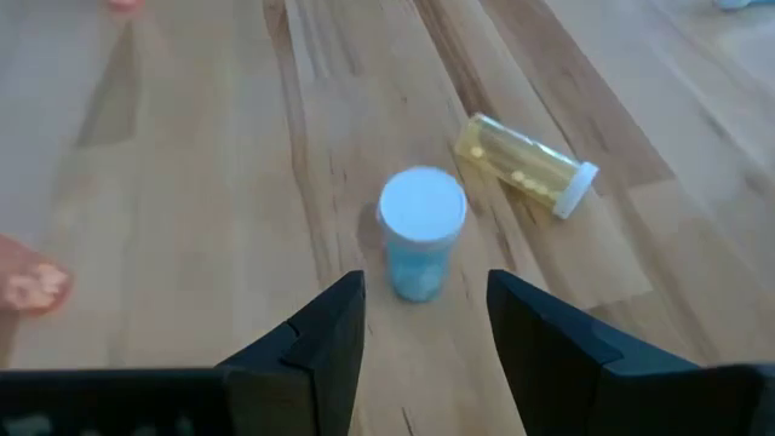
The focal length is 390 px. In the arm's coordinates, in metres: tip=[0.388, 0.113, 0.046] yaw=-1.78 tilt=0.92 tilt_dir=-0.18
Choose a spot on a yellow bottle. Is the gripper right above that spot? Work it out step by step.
Yellow bottle: pixel (528, 164)
Going straight down, the gripper lands at: (429, 339)
Gap right in the image ≈ 0.050 m
Gap up in the image ≈ 0.078 m
Image right, in the arm's axes = (cos(yaw), sin(yaw)) = (cos(-1.78), sin(-1.78)) = (-0.208, -0.978)
Image up, in the arm's axes = (-sin(yaw), cos(yaw)) = (0.978, -0.208)
Move = gap right × image right + gap up × image up = 0.050 × (-0.208, -0.978) + 0.078 × (0.978, -0.208) = (0.066, -0.065) m
New position = tip + move = (0.388, 0.113) + (0.066, -0.065) = (0.454, 0.048) m
Distance to move = √(0.066² + (-0.065)²) = 0.093 m
Lined up (within 0.02 m)? 0.093 ≥ 0.02, so no
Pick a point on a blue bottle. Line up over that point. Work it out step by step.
Blue bottle: pixel (422, 247)
Going straight down, the gripper lands at: (429, 339)
Gap right in the image ≈ -0.003 m
Gap up in the image ≈ 0.011 m
Image right, in the arm's axes = (cos(yaw), sin(yaw)) = (cos(-1.78), sin(-1.78)) = (-0.208, -0.978)
Image up, in the arm's axes = (-sin(yaw), cos(yaw)) = (0.978, -0.208)
Move = gap right × image right + gap up × image up = -0.003 × (-0.208, -0.978) + 0.011 × (0.978, -0.208) = (0.011, 0.001) m
New position = tip + move = (0.388, 0.113) + (0.011, 0.001) = (0.399, 0.114) m
Distance to move = √(0.011² + 0.001²) = 0.011 m
Lined up to begin with (within 0.02 m)? 0.011 < 0.02, so yes
